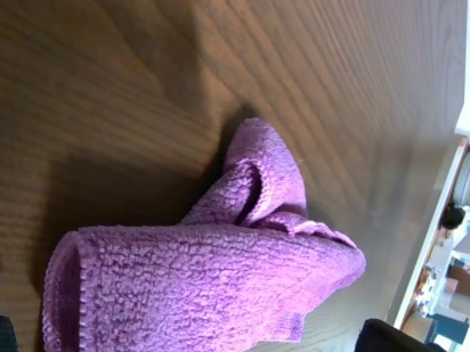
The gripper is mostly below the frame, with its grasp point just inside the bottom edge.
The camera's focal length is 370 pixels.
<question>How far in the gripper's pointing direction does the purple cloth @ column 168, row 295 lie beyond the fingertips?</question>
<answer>25 mm</answer>
